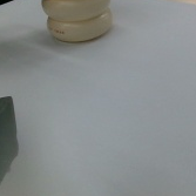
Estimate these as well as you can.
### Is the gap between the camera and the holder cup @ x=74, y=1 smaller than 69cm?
Yes

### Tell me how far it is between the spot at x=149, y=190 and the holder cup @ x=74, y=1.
About 26cm

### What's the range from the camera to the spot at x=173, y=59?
About 31cm

